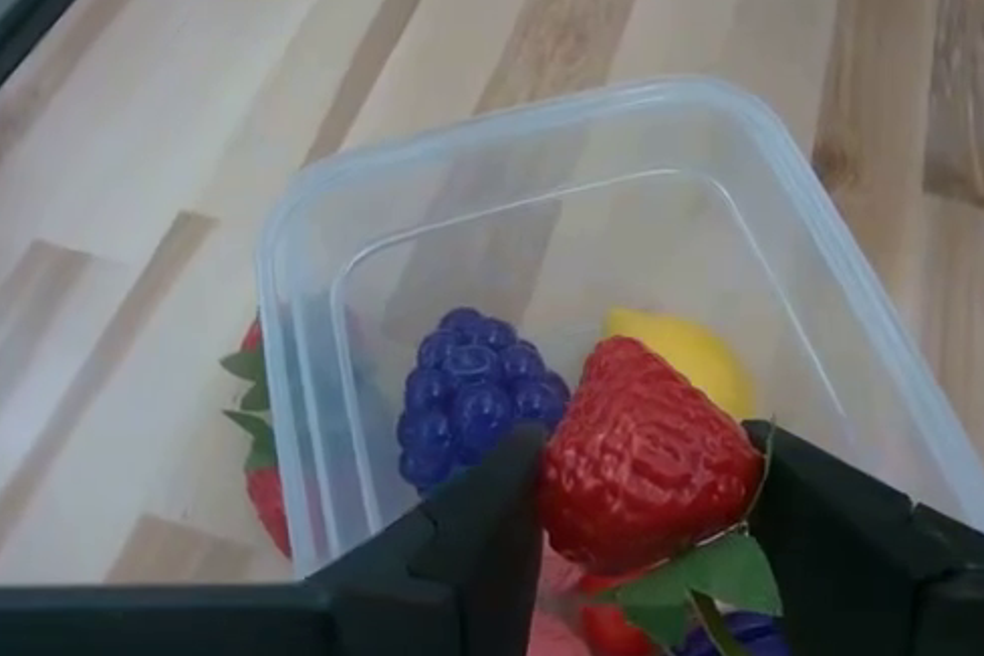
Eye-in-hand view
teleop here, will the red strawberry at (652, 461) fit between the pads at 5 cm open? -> Yep
